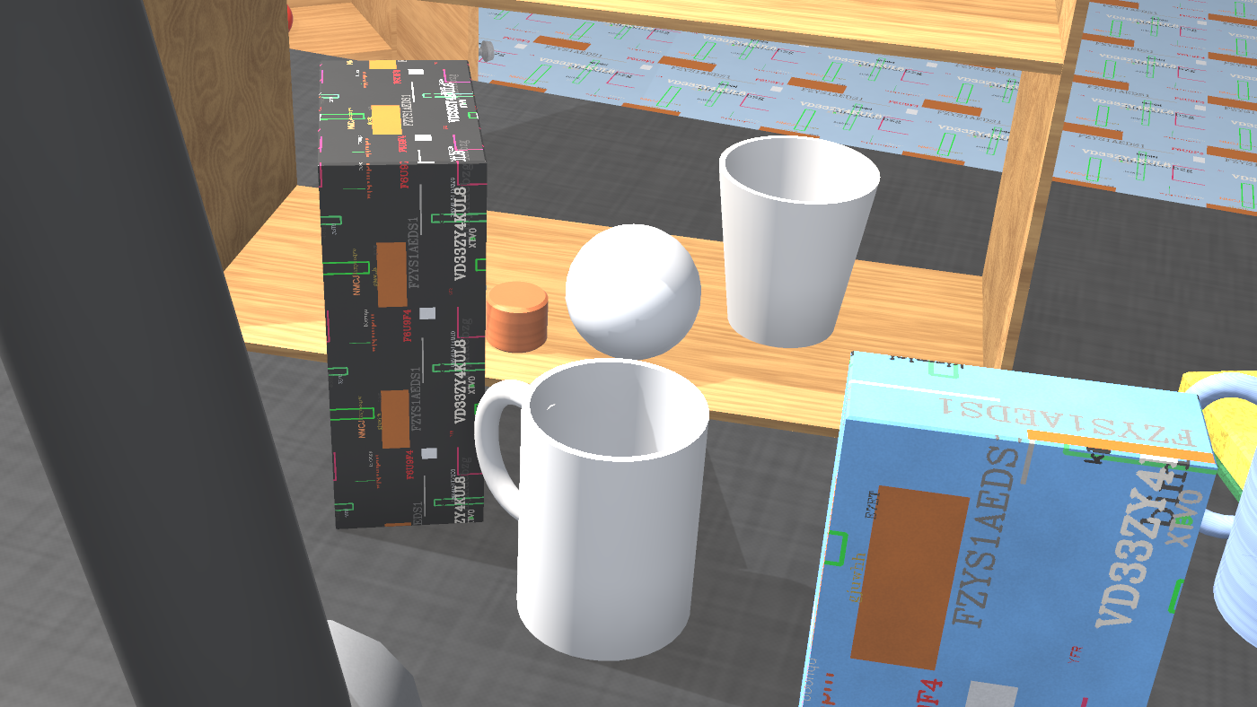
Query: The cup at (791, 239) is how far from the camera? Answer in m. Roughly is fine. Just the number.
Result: 0.78
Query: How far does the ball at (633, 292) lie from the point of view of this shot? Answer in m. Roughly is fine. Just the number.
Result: 0.76
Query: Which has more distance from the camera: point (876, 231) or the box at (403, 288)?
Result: point (876, 231)
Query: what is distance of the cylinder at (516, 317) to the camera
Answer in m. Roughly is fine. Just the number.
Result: 0.79
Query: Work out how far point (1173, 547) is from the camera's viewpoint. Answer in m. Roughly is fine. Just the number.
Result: 0.46
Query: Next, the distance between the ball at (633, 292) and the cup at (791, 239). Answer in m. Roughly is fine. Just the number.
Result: 0.08
